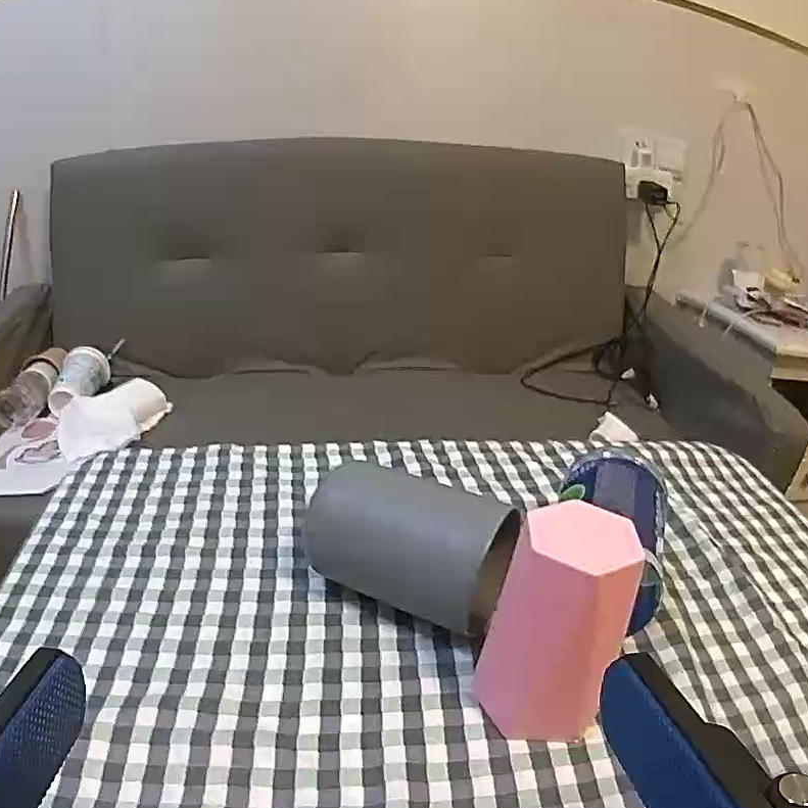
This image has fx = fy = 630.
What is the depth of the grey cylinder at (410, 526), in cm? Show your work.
Actual span ≈ 6.6 cm
Opposite edges: (385, 603), (426, 479)
Span in the image = √((426 - 385)² + (603 - 479)²) = 131 px
Depth = focal length · actual span / span in the image = 630 · 6.6 / 131 = 31.7 cm
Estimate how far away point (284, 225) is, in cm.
110.0
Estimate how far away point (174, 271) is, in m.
1.116
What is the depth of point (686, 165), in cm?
114.3
